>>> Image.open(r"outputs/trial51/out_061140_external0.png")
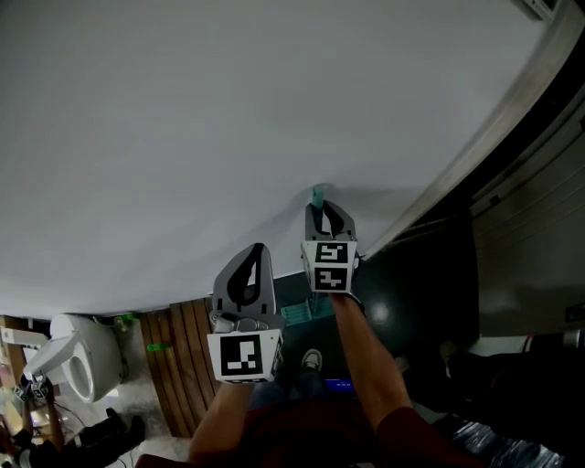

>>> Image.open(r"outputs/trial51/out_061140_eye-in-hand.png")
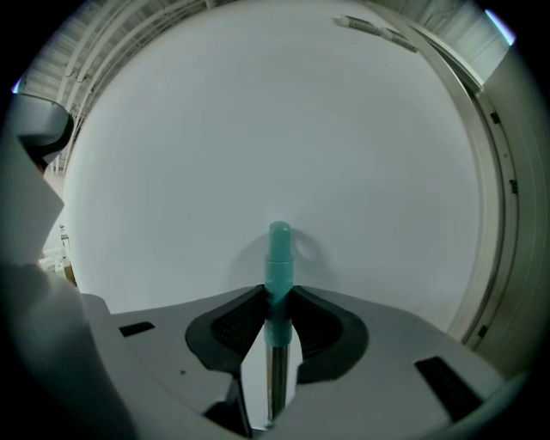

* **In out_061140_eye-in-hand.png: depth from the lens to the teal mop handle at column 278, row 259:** 9.8 cm
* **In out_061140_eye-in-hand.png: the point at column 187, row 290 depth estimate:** 12.3 cm
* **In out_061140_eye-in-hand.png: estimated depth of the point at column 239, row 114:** 11.8 cm
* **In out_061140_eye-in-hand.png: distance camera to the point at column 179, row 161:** 12.4 cm
